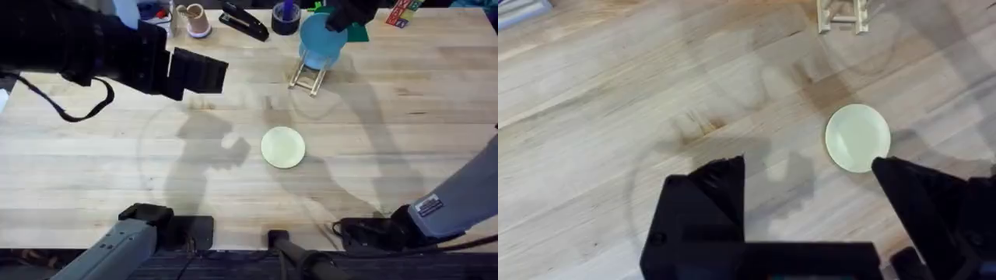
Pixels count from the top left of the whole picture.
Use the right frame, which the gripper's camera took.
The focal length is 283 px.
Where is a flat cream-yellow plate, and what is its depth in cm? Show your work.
Position in the image: (856, 137)
Endpoints: (832, 160), (880, 114)
Size in pixels = √((880 - 832)² + (160 - 114)²) = 66 px
True size ≈ 11.7 cm
Distance = focal length × true size / size in pixels = 283 × 11.7 / 66 = 50.2 cm
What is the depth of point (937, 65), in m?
0.511
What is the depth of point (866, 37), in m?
0.497
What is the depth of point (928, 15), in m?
0.517
